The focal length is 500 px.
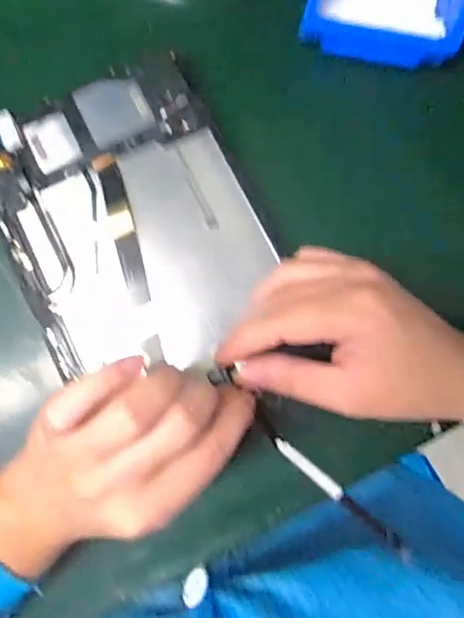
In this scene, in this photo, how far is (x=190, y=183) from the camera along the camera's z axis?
305 mm

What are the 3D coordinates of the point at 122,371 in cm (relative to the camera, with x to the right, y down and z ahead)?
(-4.4, 2.4, 20.3)

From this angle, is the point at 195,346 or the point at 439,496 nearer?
the point at 195,346

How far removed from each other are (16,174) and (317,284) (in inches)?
7.66

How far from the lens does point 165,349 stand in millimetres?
298

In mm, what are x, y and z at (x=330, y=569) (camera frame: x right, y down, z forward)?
(51, 137, 293)

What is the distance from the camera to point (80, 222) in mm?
297

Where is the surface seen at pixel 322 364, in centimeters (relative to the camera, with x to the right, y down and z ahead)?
(4.2, 2.5, 24.7)

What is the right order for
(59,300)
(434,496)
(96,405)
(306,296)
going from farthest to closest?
(434,496) → (59,300) → (306,296) → (96,405)

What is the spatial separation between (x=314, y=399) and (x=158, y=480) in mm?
83

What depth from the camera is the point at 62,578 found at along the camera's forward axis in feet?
1.034

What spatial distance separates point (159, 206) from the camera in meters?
0.302

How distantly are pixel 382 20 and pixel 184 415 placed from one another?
30.1 cm

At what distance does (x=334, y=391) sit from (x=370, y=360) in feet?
0.078

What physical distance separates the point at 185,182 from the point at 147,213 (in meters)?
0.031

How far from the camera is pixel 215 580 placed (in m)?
0.313

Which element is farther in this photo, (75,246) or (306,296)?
(75,246)

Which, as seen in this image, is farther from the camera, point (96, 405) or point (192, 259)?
point (192, 259)

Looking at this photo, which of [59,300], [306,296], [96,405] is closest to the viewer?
[96,405]

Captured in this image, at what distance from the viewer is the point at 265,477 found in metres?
0.323

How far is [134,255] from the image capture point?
0.300 m

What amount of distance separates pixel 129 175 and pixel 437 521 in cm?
35.8

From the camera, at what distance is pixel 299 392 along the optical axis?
25.2cm
